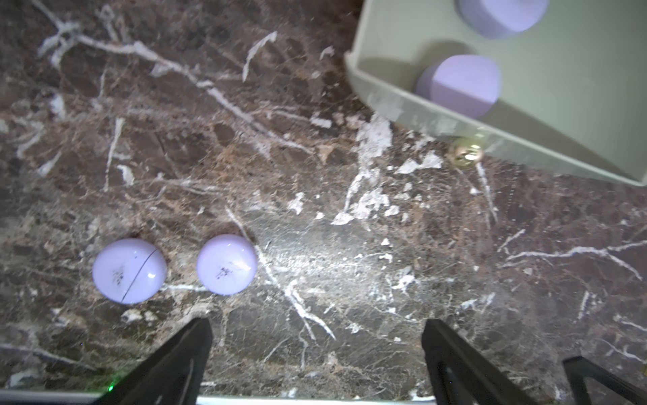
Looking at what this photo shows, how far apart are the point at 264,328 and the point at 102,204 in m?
0.172

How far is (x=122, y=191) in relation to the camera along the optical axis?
180mm

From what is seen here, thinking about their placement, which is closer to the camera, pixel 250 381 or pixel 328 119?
pixel 328 119

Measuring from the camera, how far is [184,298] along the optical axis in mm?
206

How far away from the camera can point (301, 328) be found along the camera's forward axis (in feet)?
0.759

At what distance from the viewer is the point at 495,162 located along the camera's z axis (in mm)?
229

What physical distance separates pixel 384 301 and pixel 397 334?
45mm

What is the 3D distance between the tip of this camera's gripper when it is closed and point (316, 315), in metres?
0.148

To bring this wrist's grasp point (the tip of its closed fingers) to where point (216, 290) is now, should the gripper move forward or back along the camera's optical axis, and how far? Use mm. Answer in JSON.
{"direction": "forward", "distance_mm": 94}

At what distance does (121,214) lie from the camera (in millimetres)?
184

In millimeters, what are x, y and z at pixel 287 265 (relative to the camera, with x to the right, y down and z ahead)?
(-27, 56, 216)

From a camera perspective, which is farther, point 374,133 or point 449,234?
point 449,234

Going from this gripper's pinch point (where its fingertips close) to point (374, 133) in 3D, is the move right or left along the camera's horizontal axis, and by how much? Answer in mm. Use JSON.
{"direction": "right", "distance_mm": 52}

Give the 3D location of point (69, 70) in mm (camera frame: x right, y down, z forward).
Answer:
(-174, -87, 159)

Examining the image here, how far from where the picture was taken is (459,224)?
0.237 m

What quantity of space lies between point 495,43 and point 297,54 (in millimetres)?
158

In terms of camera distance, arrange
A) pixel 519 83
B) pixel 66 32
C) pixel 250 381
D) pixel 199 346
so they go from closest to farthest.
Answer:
pixel 199 346, pixel 66 32, pixel 519 83, pixel 250 381

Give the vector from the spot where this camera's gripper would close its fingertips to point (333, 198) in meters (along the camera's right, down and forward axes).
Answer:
(0.016, -0.053, 0.114)

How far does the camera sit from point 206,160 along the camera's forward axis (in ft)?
0.609

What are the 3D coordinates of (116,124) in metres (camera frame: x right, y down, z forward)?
(-0.150, -0.055, 0.170)

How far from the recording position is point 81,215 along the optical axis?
0.179 metres

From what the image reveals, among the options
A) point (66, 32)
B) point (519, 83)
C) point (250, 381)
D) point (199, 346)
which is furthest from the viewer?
point (250, 381)

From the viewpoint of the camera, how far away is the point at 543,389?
12.45 inches

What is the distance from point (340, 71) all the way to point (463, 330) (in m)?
0.301

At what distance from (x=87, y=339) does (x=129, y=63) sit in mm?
220

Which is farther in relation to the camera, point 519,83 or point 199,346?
point 519,83

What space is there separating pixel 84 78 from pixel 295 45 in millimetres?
154
